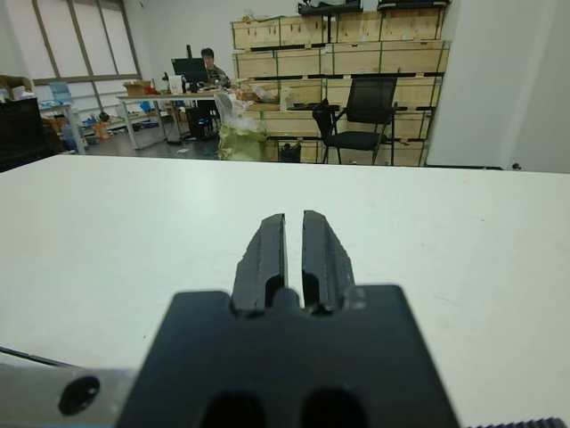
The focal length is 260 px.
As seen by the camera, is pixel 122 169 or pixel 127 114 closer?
pixel 122 169

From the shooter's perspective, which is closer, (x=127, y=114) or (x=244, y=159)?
(x=244, y=159)

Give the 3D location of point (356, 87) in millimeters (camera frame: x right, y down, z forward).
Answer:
(539, -1215, 2277)

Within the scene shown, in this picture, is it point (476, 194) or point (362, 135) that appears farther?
point (362, 135)

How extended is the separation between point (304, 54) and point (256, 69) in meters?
0.577

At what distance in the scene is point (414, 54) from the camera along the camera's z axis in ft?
7.506

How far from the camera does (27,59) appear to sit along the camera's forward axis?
3.402 meters

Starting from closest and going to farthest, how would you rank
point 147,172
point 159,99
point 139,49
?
point 147,172, point 159,99, point 139,49

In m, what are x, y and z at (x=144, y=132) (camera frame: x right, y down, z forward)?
(-2.517, -1.624, 4.443)

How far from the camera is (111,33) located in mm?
4454

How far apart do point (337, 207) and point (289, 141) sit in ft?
8.263

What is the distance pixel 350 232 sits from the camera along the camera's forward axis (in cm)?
35.1

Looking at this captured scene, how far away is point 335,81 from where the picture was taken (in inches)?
103.39

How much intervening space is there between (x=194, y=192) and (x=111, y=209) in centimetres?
13.3

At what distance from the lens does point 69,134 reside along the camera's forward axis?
3451mm

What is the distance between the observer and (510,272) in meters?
0.273

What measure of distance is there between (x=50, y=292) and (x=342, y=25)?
3.064 metres

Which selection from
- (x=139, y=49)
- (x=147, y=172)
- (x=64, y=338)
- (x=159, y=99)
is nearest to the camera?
(x=64, y=338)

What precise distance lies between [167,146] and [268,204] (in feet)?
12.879

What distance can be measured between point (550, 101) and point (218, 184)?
8.815 feet

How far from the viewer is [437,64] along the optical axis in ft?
7.396

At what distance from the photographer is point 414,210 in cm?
39.8

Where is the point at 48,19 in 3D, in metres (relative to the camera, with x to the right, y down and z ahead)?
(-3.536, -3.018, 3.568)
